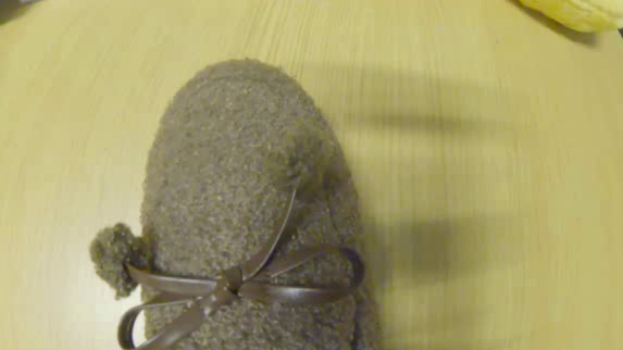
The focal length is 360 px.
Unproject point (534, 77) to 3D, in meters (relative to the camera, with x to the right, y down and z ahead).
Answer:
(0.178, -0.105, 0.249)

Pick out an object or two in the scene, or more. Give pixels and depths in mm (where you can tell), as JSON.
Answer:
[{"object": "wooden table", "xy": [505, 161], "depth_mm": 213}, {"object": "dark ribbon bow", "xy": [233, 286]}, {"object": "brown fuzzy shoe", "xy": [238, 194], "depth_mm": 114}, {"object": "small pompom", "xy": [115, 257]}]

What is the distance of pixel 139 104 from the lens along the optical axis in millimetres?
191

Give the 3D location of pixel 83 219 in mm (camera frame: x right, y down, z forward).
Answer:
(-126, 19, 164)

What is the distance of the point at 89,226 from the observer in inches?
6.42

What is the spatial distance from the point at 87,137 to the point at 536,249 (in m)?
0.291

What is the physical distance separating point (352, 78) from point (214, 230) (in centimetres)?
15.0

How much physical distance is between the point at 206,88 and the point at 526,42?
283mm

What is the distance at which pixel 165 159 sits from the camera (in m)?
0.127

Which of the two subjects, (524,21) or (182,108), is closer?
(182,108)

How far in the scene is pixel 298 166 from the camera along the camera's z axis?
0.125 meters

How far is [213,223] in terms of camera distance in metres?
0.109

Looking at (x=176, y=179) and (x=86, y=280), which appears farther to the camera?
(x=86, y=280)

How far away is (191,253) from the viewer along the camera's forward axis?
0.342 ft

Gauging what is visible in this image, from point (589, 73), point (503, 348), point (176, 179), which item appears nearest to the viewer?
point (176, 179)

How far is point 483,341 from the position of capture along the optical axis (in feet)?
0.548

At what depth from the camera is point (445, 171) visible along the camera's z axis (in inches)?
7.97

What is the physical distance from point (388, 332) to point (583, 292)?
15.8 centimetres
